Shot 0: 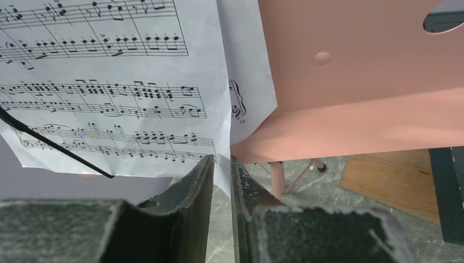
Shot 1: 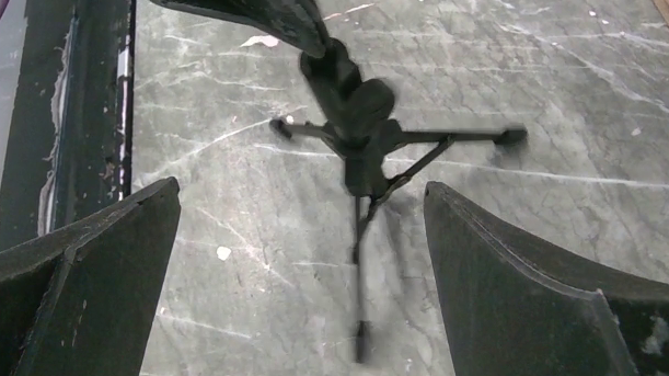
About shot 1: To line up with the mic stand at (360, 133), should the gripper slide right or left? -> right
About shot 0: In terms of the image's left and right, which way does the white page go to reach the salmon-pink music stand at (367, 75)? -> right
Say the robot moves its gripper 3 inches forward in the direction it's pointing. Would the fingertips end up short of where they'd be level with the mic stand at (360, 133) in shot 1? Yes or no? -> No.
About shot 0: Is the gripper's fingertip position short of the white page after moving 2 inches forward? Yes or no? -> No.
